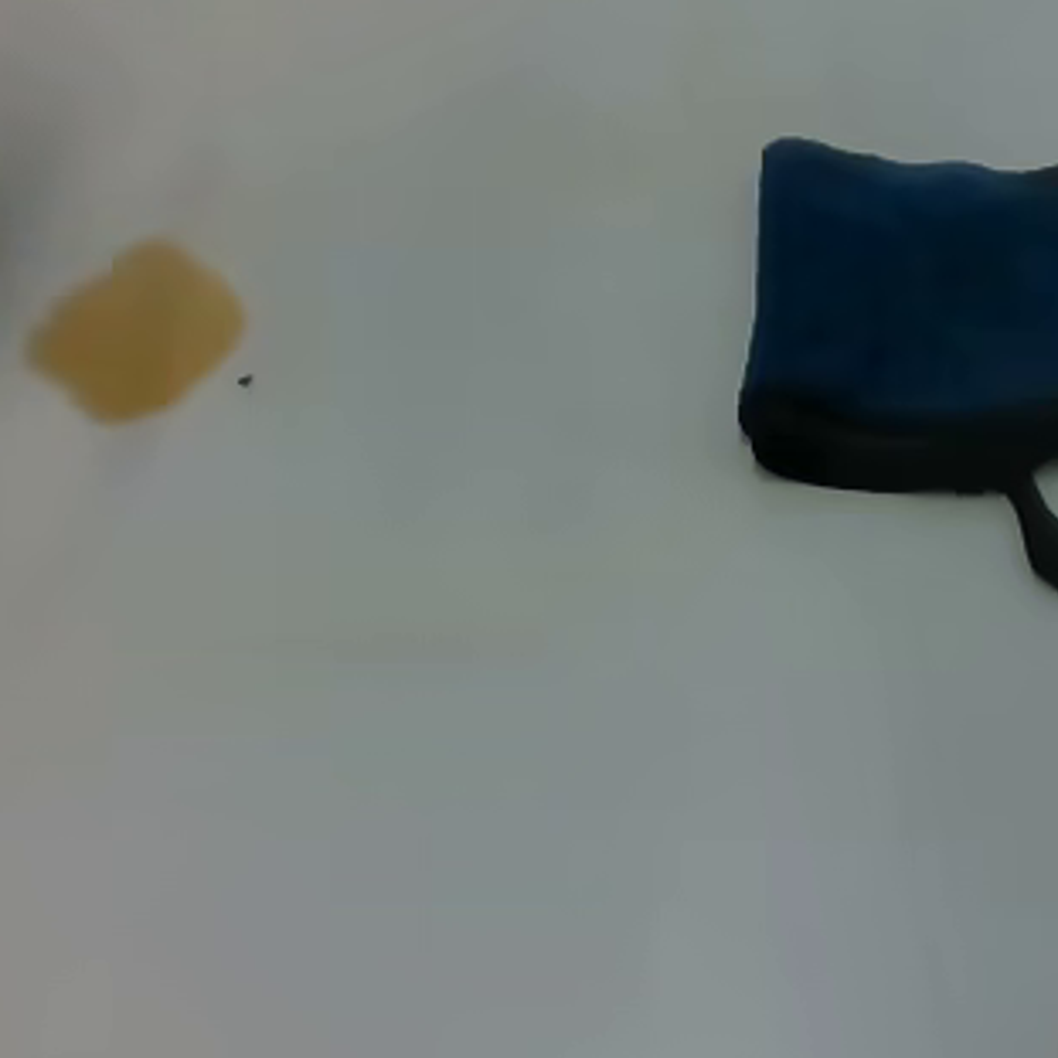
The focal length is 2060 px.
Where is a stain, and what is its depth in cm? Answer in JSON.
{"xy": [134, 338], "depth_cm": 60.4}
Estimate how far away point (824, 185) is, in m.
0.608
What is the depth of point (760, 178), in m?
0.613
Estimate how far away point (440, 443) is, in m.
0.578
